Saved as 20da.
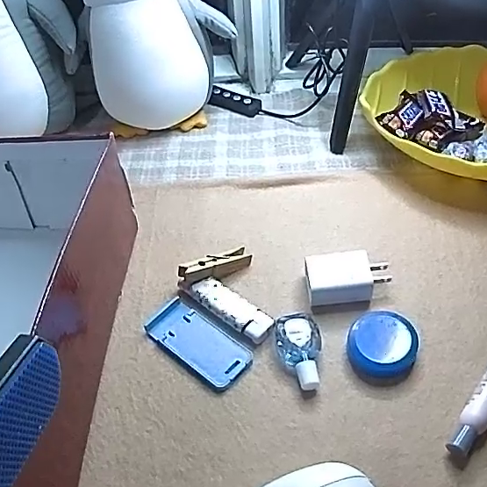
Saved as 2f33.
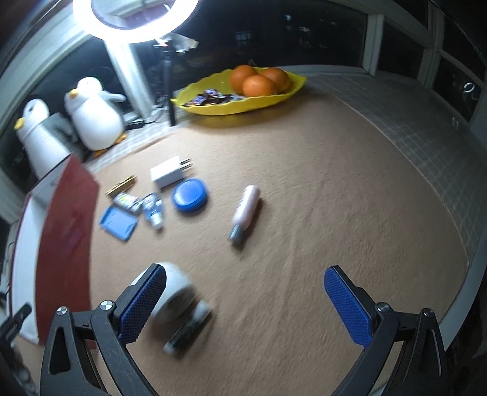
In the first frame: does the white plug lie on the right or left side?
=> right
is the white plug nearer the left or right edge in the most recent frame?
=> left
